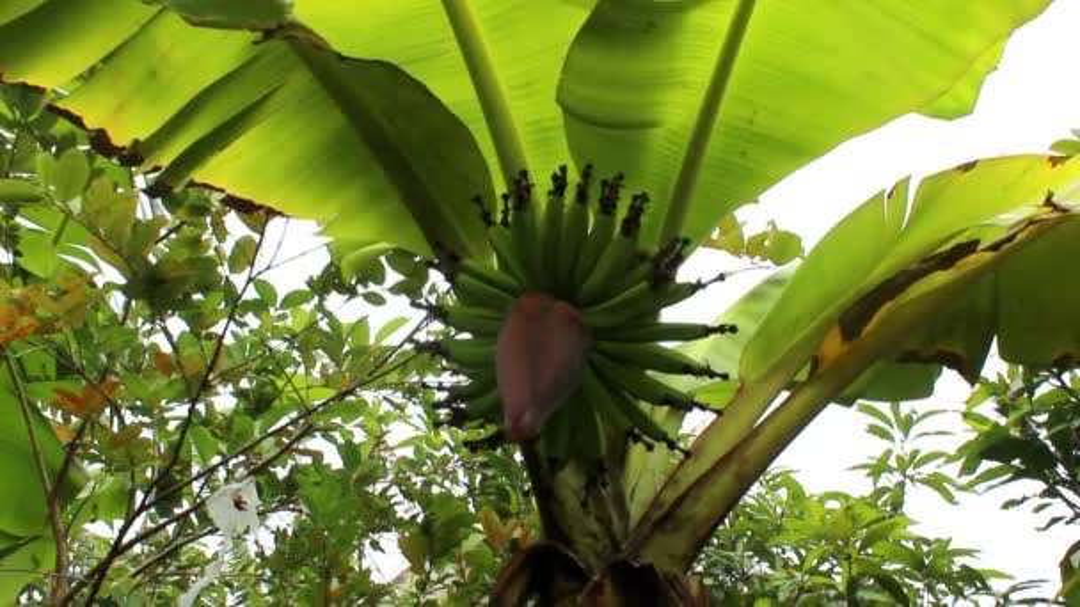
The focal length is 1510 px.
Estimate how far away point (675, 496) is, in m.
1.609
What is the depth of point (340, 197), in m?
1.898
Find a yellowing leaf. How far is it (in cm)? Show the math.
Position in the image: (86, 398)
Edges: (50, 405), (119, 387)
Size in pixels = sqrt((119 - 50)^2 + (405 - 387)^2) = 71 px
Real size: about 9.0 cm
Distance = focal length * real size / size in pixels = 1510 * 9.0 / 71 = 191.4 cm
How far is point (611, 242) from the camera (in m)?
1.583
